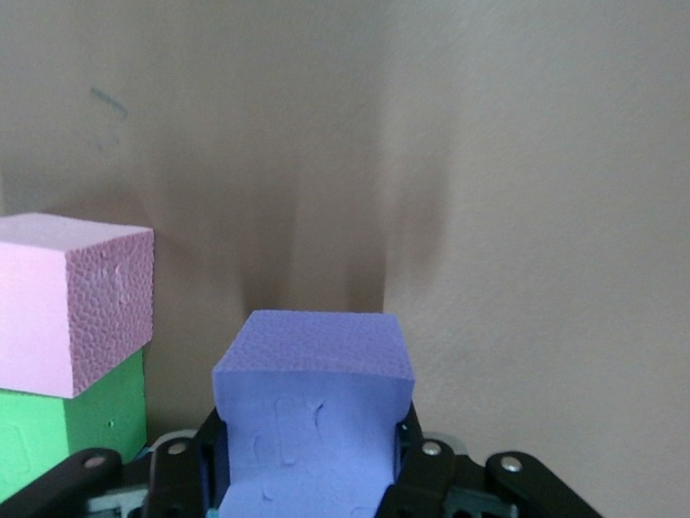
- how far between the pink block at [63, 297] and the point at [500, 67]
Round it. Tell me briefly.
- Just about 20 cm.
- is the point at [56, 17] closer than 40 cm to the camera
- Yes.
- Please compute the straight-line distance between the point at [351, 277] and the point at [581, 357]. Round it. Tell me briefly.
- I get 12 cm.
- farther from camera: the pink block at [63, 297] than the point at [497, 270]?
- No.
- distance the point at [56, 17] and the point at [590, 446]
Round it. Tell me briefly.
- 33 cm or so.
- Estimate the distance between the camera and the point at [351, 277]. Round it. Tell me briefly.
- Its depth is about 21 cm.
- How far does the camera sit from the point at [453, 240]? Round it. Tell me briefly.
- It's roughly 20 cm from the lens.
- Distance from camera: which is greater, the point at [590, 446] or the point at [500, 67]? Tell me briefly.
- The point at [590, 446] lies farther out.
